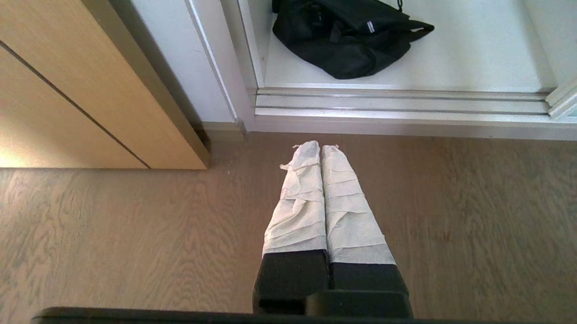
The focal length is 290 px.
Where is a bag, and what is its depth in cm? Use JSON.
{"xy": [346, 36], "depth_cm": 74.2}
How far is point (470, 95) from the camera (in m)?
0.761
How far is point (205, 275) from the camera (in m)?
0.689
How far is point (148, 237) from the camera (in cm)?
73.4
